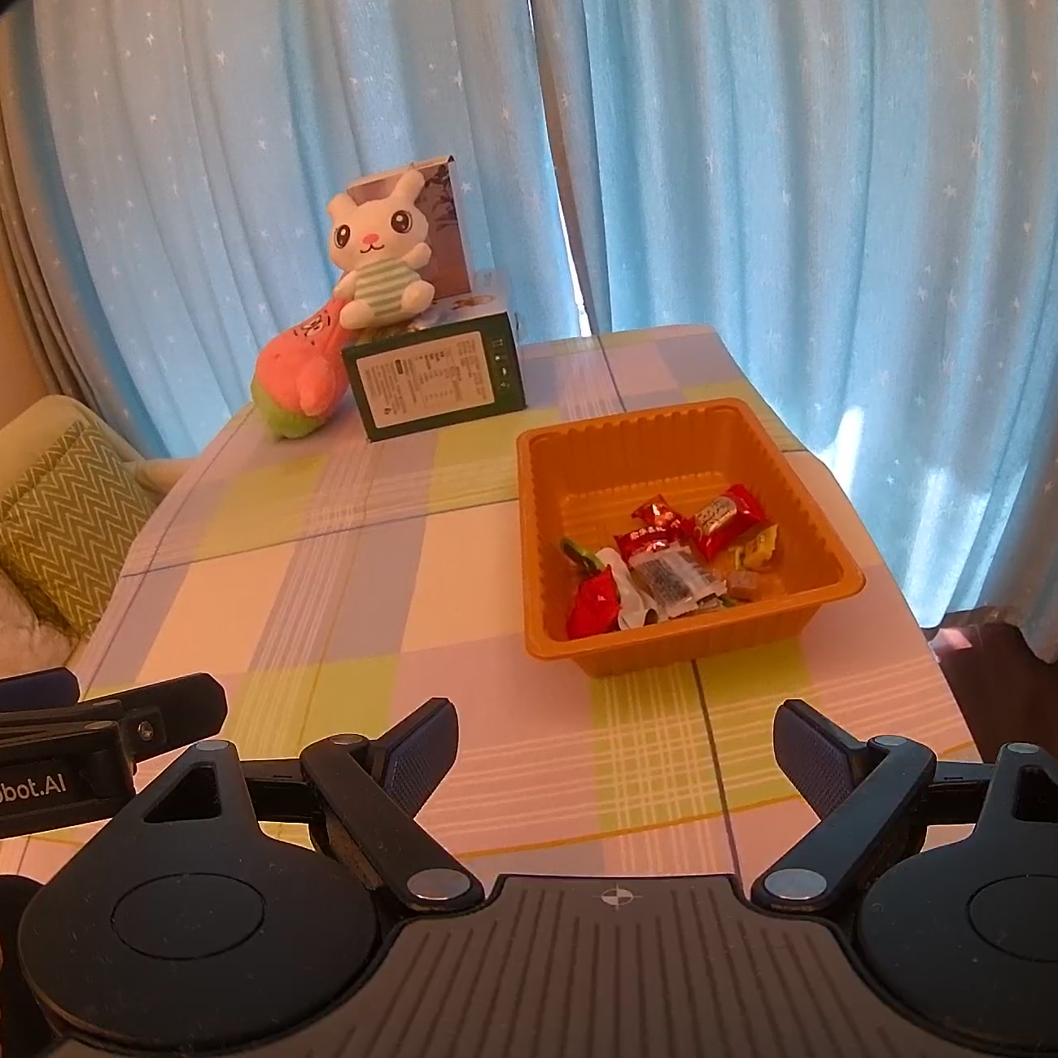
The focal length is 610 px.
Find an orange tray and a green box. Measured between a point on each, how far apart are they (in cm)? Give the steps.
Orange tray: pixel (583, 475), depth ≈ 56.3 cm
Green box: pixel (439, 369), depth ≈ 66.1 cm
Difference in the image plane ≈ 22.5 cm
Depth difference = 66.1 - 56.3 = 9.8 cm
Total distance = √(difference in the image plane² + depth difference²) = √(22.5² + 9.8²) = 24.5 cm
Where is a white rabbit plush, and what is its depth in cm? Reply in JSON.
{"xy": [380, 247], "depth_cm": 59.0}
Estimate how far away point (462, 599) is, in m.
0.487
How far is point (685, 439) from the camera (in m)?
0.560
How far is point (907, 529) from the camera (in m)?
1.084
